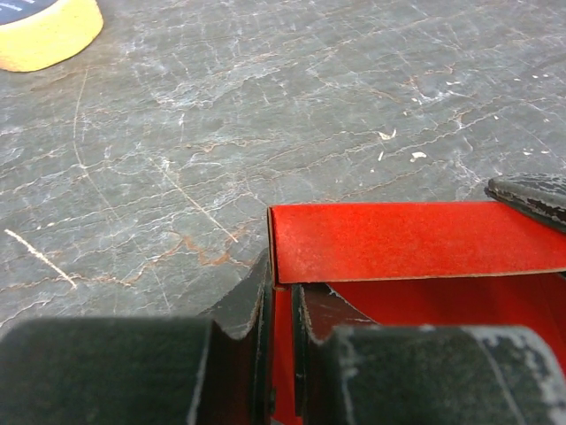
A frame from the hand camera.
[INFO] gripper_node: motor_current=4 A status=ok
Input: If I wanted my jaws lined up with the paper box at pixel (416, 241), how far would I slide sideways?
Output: 0.039 m to the right
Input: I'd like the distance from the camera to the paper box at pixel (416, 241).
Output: 0.101 m
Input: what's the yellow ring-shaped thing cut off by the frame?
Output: looks like a roll of tape
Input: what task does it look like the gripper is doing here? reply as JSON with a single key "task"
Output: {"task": "handling or folding a flap of a box-like item"}
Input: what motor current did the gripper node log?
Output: The gripper node logged a motor current of 4 A.
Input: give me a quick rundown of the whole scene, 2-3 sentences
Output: Close-up wrist view with dark gripper fingers along the bottom edge, next to a red box-like item with a folded flap. It sits over a grey, heavily scratched surface with a few small pale flecks. A yellow ring-shaped item is partly visible in the top left corner, and a dark tip comes in from the right.
